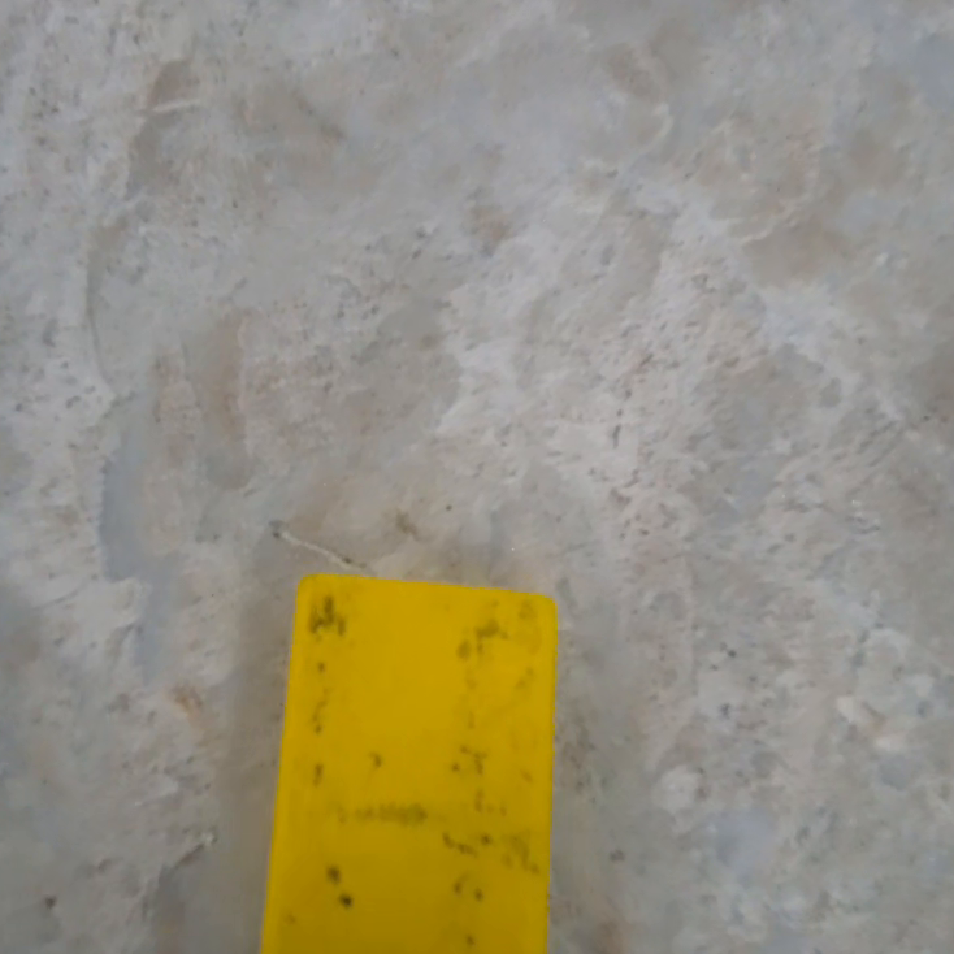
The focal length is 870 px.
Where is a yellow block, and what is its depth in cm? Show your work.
Location: (402, 935)
Endpoints: (262, 931), (545, 947)
Apparent span = √((545 − 262)² + (947 − 931)²) = 283 px
Physical span ≈ 2.9 cm
Distance from the camera = focal length × physical span ÷ apparent span = 870 × 2.9 ÷ 283 = 8.9 cm
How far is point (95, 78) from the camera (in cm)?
12.7
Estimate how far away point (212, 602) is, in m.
0.111
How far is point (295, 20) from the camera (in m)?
0.132
